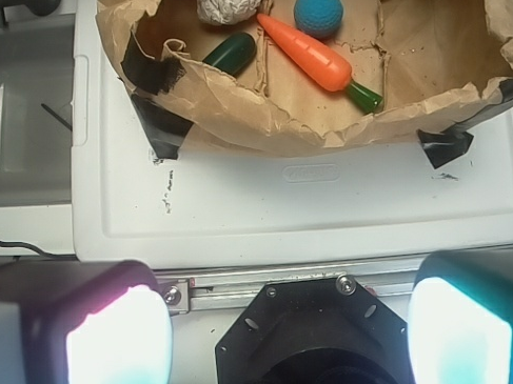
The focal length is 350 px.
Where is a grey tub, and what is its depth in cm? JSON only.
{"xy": [7, 115], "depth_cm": 30.6}
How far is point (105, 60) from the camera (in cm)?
30.3
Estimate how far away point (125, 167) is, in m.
0.293
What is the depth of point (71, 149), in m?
0.294
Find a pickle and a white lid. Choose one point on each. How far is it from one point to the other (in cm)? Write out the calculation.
Pickle: pixel (231, 53), depth ~ 28.3 cm
White lid: pixel (312, 198), depth ~ 28.9 cm
Gap in the image plane ~ 13.7 cm
Depth gap = 28.9 - 28.3 = 0.6 cm
Total distance = sqrt(gap in the image plane**2 + depth gap**2) = sqrt(13.7**2 + 0.6**2) = 13.7 cm
